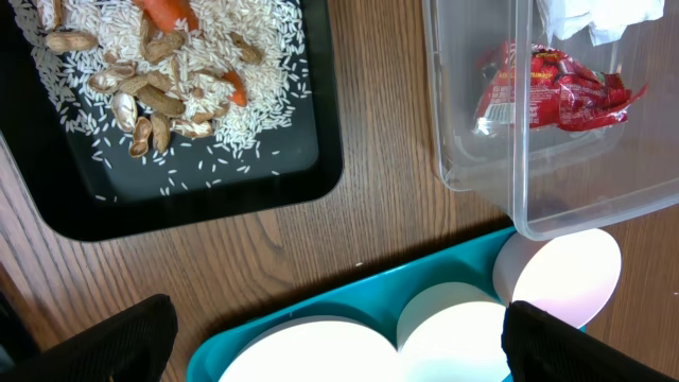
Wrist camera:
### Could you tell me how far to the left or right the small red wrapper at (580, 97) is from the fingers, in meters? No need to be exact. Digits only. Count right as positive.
0.19

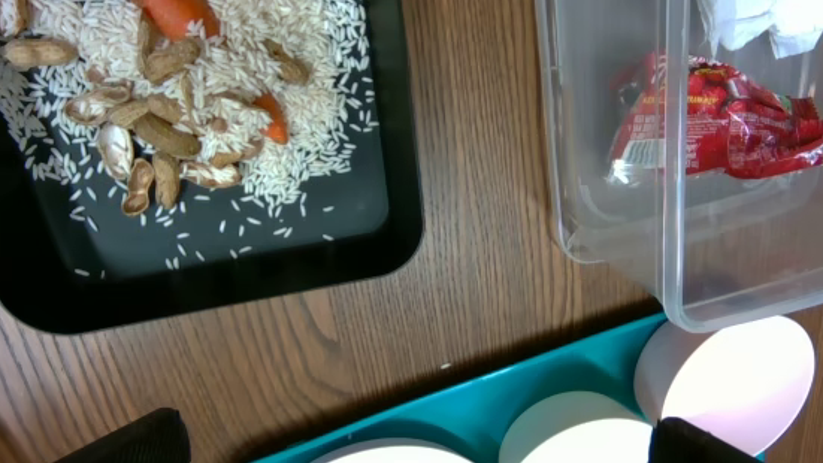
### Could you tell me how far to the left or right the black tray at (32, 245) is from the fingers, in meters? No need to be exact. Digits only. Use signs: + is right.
-0.18

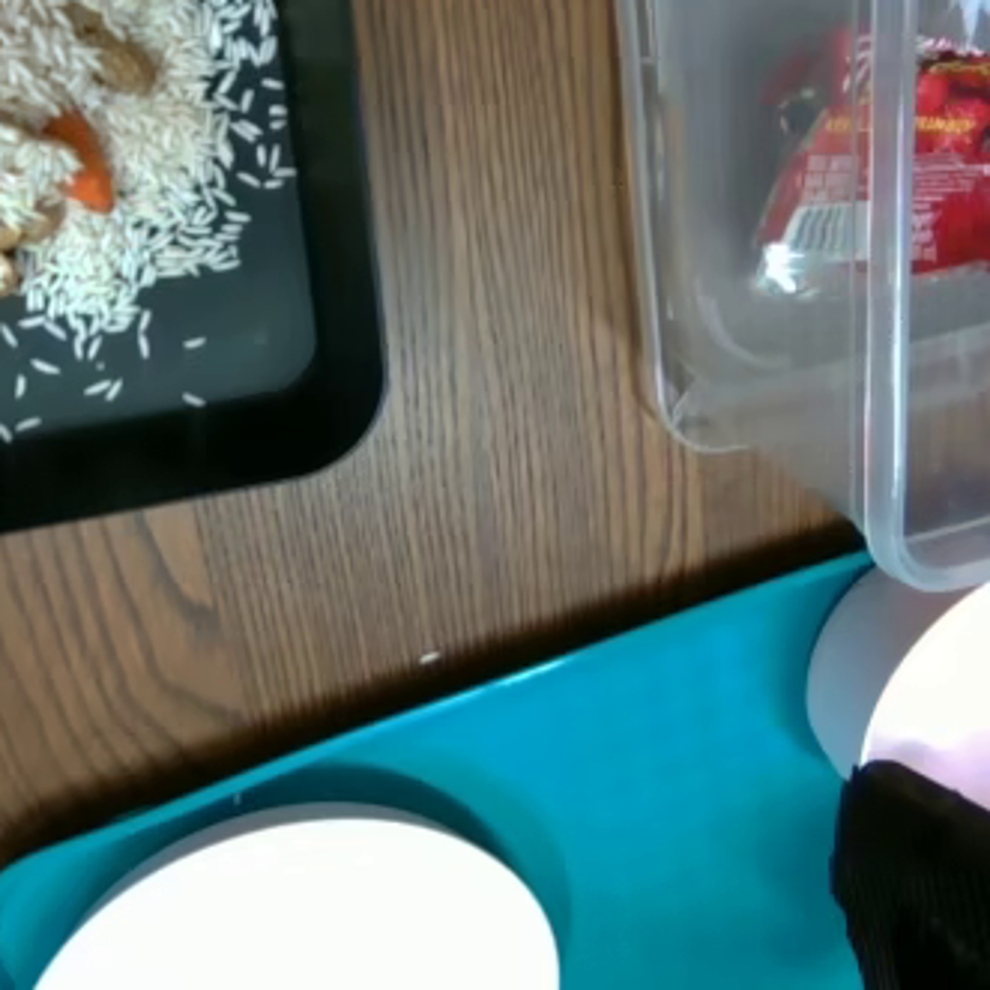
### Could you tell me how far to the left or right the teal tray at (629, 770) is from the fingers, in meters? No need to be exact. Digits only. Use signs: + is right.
0.09

